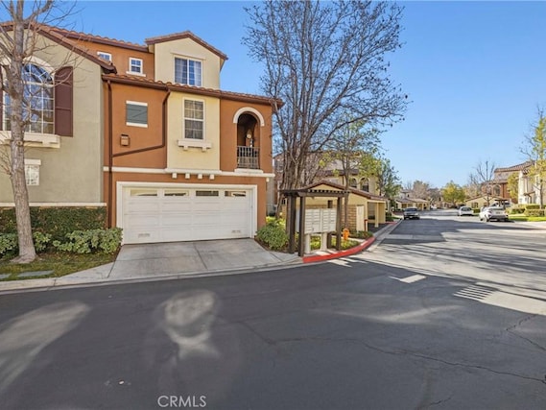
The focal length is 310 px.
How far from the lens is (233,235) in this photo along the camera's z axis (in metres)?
13.6

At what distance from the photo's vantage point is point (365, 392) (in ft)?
10.2

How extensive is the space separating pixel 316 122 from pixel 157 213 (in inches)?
311

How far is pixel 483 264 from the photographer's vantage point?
390 inches

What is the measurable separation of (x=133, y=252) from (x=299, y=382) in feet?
29.4

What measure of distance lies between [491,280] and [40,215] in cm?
1358

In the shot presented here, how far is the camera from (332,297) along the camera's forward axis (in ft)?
20.8

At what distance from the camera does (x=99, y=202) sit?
11.2 meters

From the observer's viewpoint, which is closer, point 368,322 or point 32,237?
point 368,322

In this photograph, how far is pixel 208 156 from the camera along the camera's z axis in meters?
13.0

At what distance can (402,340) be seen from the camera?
14.2 feet

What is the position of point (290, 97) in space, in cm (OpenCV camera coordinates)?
(79, -497, 1424)

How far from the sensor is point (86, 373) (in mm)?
3438

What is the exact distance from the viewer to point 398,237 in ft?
62.2

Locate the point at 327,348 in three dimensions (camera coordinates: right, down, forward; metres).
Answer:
(0.72, 1.89, 4.08)

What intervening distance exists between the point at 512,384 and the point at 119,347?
183 inches

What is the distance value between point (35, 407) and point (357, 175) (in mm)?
28250

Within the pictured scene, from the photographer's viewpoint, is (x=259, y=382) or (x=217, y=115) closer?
(x=259, y=382)

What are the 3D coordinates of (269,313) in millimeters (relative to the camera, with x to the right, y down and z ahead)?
(-69, 1899, 5402)

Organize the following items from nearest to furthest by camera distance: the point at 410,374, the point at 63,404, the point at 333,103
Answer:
1. the point at 63,404
2. the point at 410,374
3. the point at 333,103

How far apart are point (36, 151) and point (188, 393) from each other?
1119cm

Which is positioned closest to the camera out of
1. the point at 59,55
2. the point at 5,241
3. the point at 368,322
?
the point at 368,322

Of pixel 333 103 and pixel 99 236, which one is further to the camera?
pixel 333 103
